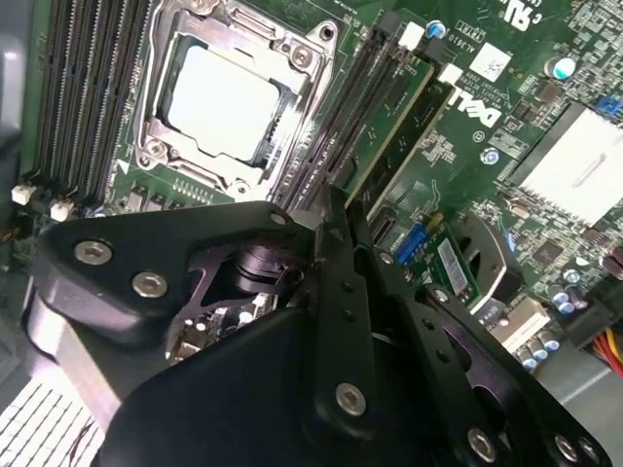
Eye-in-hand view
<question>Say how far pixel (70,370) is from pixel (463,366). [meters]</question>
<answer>My estimate is 0.092 m.</answer>
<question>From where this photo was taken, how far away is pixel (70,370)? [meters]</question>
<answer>Pixel (70,370) sits about 0.070 m away.</answer>
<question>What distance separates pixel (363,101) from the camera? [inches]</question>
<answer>Pixel (363,101) sits about 6.8 in away.</answer>
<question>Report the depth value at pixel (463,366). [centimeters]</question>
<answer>The depth is 10.3 cm.</answer>
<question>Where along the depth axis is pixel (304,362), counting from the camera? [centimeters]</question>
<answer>Close to 7.2 cm.</answer>
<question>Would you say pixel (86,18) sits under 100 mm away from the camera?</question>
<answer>no</answer>
